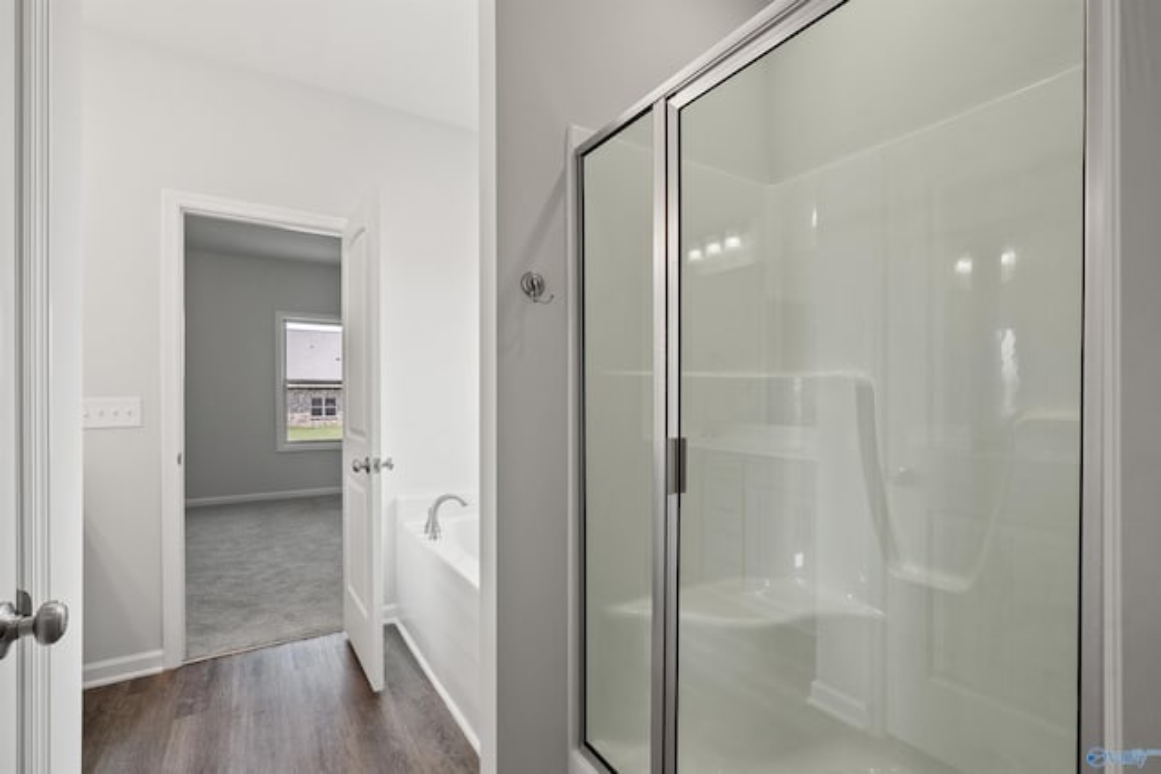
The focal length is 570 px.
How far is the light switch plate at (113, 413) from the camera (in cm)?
241.2
